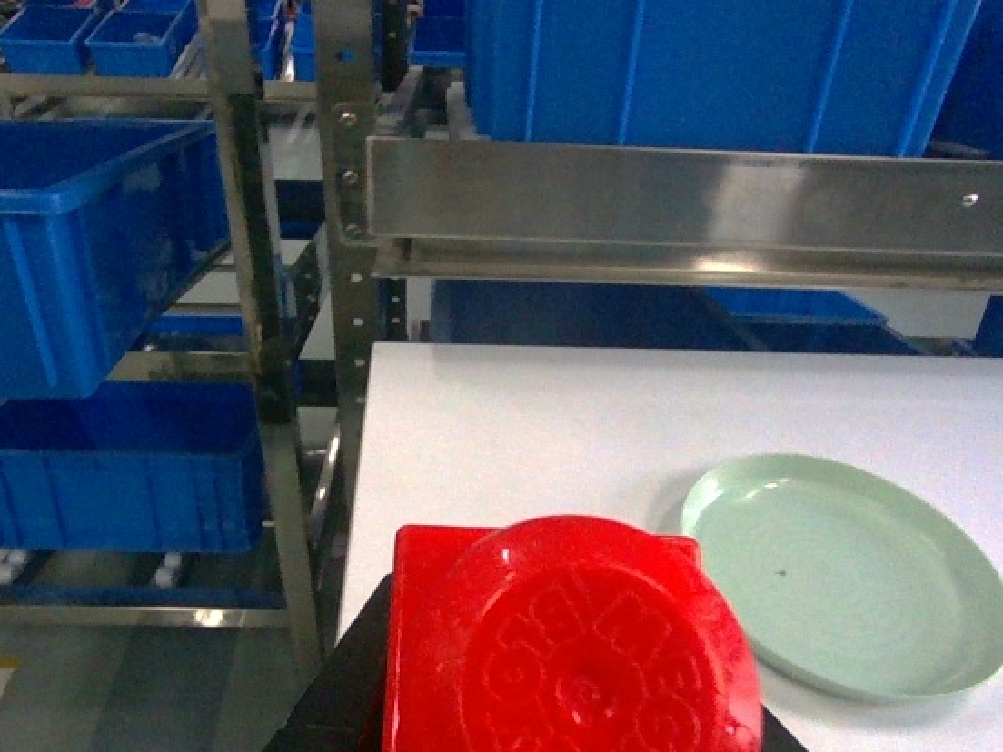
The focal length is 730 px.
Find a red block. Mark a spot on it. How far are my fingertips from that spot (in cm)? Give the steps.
Where the fingertips would meet: at (513, 603), depth: about 10.1 cm
Red block: at (564, 696), depth: about 6.3 cm
Forward = object depth - fingertip depth = 6.3 - 10.1 = -3.8 cm
Right of the fingertips: about 0.1 cm
Down from the fingertips: about -0.1 cm
Distance = sqrt(forward^2 + right^2 + down^2) = sqrt((-3.8)^2 + 0.1^2 + (-0.1)^2) = 3.8 cm
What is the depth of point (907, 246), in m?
0.555
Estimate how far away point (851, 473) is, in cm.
49.7
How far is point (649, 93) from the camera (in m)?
0.500
